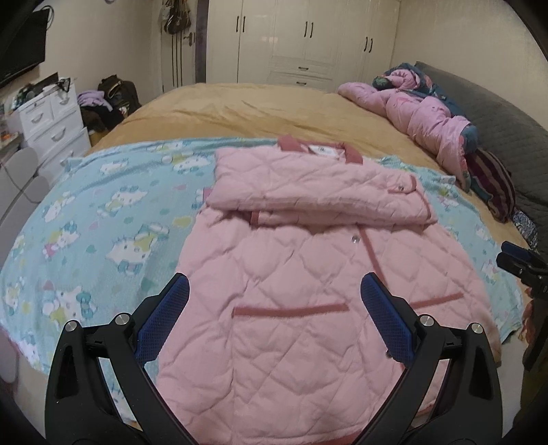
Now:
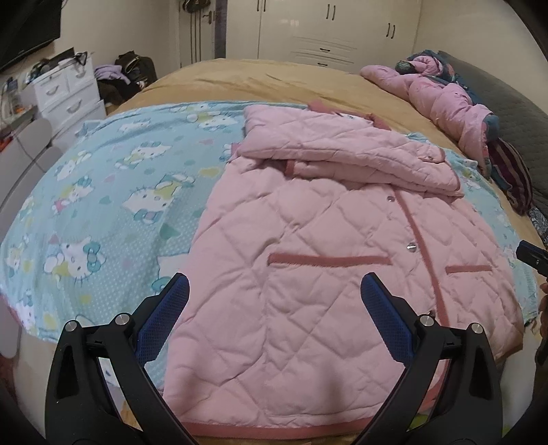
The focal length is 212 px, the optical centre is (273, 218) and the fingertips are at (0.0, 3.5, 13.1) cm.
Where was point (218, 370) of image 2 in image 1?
[196, 403]
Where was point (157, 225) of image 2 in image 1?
[138, 278]
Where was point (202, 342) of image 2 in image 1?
[182, 381]
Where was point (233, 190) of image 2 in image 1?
[201, 246]
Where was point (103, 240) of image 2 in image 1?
[93, 290]
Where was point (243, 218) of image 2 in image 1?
[210, 276]
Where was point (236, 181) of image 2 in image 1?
[204, 236]
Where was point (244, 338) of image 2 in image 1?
[215, 378]
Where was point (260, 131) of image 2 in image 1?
[226, 182]
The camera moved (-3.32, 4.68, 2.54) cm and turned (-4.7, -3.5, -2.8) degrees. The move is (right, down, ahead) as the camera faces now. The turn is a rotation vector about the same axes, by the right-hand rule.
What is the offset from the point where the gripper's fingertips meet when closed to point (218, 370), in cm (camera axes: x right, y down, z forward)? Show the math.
Same point in image 1: (196, 403)
Lens distortion: too large to triangulate
Depth by eye ≈ 13.8 cm
Right of the camera ≈ -4.7 cm
Down from the camera ≈ 12.7 cm
Offset = (right, down, depth) - fingertips = (-4.7, 12.7, 13.8) - (0.0, 3.5, 13.1) = (-4.7, 9.2, 0.7) cm
If I closed now, would that point be between the fingertips? no
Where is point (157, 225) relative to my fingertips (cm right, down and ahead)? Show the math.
Same point in image 1: (138, 278)
Lens distortion: too large to triangulate
Depth by eye ≈ 25.0 cm
Right of the camera ≈ -15.5 cm
Down from the camera ≈ 1.0 cm
Offset = (right, down, depth) - fingertips = (-15.5, 1.0, 25.0) - (0.0, 3.5, 13.1) = (-15.5, -2.5, 11.9) cm
If I closed now, would that point be between the fingertips? no
